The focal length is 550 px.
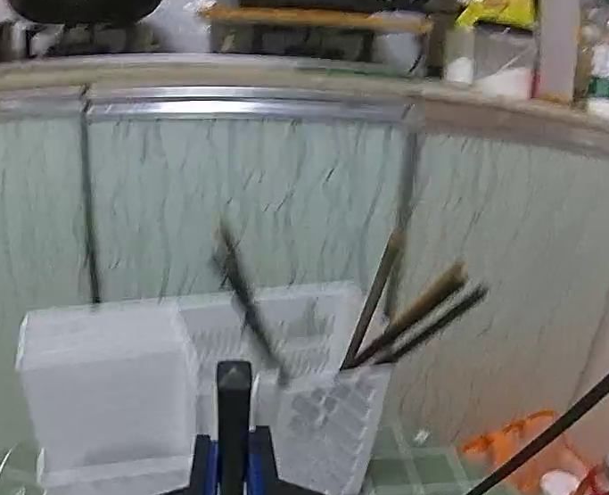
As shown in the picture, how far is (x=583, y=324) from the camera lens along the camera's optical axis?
0.907m

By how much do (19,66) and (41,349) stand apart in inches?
24.47

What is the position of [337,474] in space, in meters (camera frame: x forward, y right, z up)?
(0.387, 0.028, -0.169)

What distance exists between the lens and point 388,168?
769 millimetres

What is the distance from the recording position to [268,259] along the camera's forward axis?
798 mm

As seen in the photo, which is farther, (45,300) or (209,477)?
(45,300)

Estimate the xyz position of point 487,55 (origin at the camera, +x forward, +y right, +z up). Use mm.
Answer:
(809, 297, 309)

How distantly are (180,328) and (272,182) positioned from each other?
44.3 centimetres

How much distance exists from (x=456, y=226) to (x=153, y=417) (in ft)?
1.942

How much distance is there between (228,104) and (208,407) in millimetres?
489

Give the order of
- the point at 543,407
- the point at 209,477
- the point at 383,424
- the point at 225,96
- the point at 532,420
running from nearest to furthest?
the point at 209,477 → the point at 383,424 → the point at 225,96 → the point at 532,420 → the point at 543,407

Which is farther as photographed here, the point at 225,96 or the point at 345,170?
the point at 345,170

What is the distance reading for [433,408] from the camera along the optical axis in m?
0.919

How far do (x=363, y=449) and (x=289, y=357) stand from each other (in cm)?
9.1

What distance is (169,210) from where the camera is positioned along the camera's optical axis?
2.475 ft

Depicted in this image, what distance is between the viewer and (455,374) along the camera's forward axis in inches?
35.29

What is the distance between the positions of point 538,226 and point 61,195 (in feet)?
2.361

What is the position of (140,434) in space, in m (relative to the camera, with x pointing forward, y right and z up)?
(0.324, -0.103, -0.119)

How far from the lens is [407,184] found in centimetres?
77.0

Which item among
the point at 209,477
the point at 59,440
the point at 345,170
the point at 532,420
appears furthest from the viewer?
the point at 532,420

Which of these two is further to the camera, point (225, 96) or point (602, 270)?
point (602, 270)

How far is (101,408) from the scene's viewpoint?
0.311 metres

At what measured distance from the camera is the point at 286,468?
363mm
